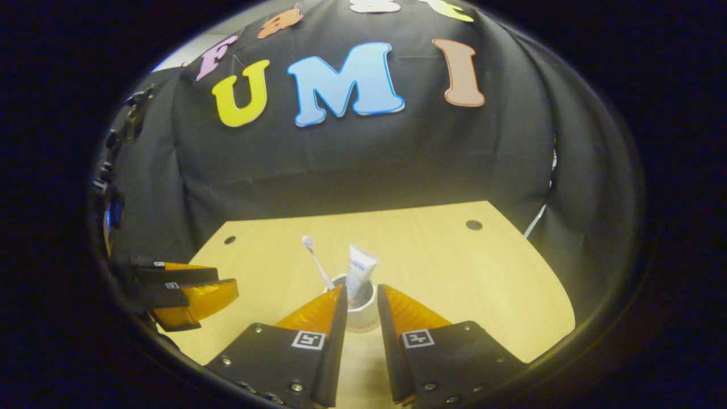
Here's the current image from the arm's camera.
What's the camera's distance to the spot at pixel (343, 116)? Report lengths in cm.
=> 46.5 centimetres
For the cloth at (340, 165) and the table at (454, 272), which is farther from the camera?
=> The cloth
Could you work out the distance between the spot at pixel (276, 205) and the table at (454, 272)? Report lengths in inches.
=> 26.3 inches
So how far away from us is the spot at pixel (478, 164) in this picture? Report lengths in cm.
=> 49.6 centimetres
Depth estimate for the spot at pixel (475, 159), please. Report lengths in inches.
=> 19.2 inches
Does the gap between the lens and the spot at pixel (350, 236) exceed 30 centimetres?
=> Yes
